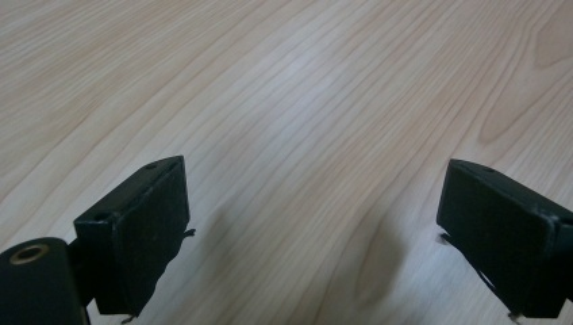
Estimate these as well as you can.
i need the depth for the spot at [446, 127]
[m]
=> 0.13 m
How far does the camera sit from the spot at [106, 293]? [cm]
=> 6 cm
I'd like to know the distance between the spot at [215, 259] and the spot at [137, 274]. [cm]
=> 4 cm
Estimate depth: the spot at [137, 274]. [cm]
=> 7 cm
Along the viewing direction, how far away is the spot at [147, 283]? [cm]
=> 7 cm
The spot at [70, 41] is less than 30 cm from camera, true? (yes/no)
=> yes
